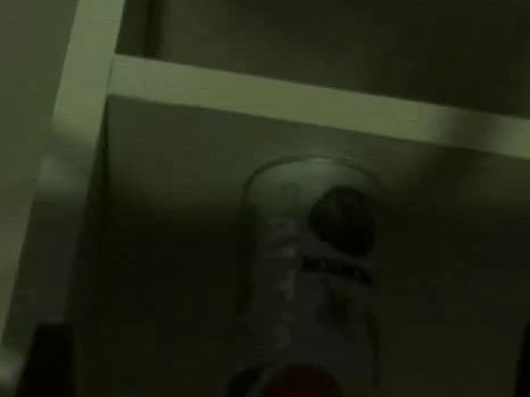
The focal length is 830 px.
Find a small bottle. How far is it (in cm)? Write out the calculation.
Pixel: (313, 310)
Edge pixels: (244, 327), (373, 329)
Size in the image = √((373 - 244)² + (329 - 327)²) = 129 px
Physical size ≈ 3.5 cm
Distance from the camera = focal length × physical size / size in the image = 830 × 3.5 / 129 = 22.5 cm
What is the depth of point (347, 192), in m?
0.247
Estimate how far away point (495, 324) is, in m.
0.332
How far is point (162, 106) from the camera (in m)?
0.232
